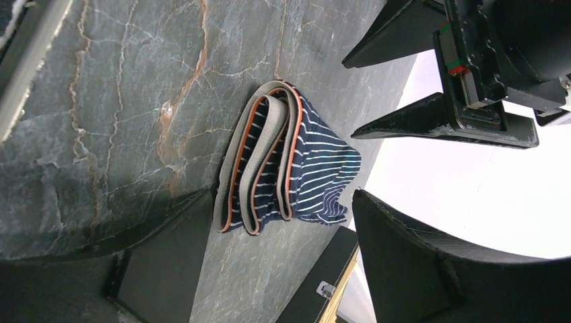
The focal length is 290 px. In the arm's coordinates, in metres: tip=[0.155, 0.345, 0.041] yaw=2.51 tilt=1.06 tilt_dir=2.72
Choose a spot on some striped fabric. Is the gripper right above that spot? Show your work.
Striped fabric: pixel (290, 165)
Spot straight below the gripper: (256, 184)
Error right in the image ~ 0.020 m
Error up in the image ~ 0.003 m
Image right, in the arm's axes = (cos(yaw), sin(yaw)) = (cos(2.51), sin(2.51)) = (-0.807, 0.590)
Image up, in the arm's axes = (-sin(yaw), cos(yaw)) = (-0.590, -0.807)
Move = error right * image right + error up * image up = 0.020 * (-0.807, 0.590) + 0.003 * (-0.590, -0.807) = (-0.018, 0.009) m
Target = tip + move = (0.155, 0.345) + (-0.018, 0.009) = (0.137, 0.354) m
Length of the move = sqrt((-0.018)**2 + 0.009**2) = 0.02012 m
Lined up (within 0.02 m)? 0.02012 >= 0.02, so no
